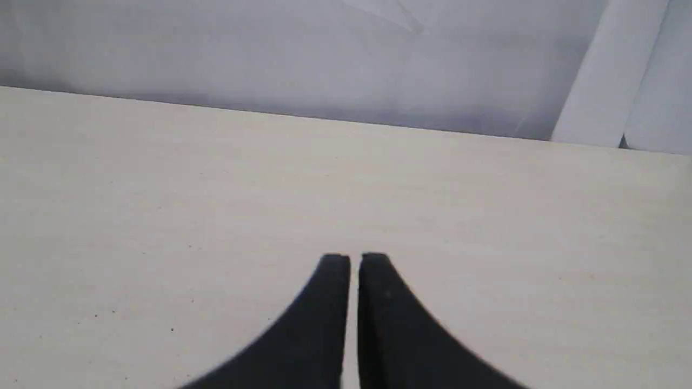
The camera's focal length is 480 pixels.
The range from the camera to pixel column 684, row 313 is 403 millimetres.
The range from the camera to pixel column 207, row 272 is 393 millimetres.
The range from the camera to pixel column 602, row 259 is 458 millimetres.
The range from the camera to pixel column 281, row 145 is 605 millimetres.
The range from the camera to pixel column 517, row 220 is 502 millimetres.
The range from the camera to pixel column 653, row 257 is 467 millimetres.
